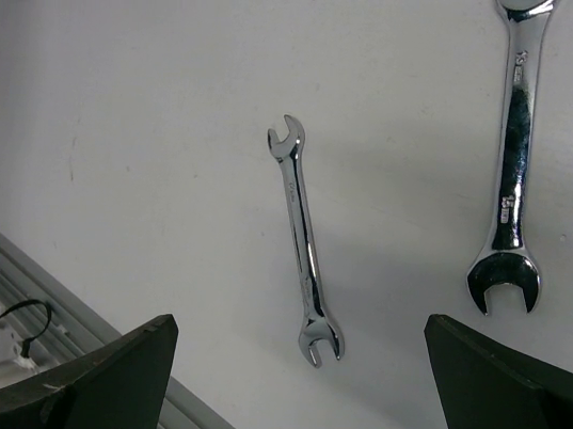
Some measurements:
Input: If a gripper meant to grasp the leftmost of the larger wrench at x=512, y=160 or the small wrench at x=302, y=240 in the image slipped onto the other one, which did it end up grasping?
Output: The larger wrench
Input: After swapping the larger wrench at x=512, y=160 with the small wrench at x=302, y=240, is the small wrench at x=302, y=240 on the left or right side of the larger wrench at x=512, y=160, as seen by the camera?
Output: Right
